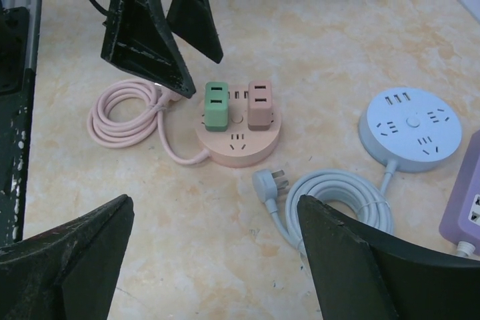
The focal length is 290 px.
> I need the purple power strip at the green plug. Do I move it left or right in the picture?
left
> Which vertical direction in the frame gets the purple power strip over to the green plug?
up
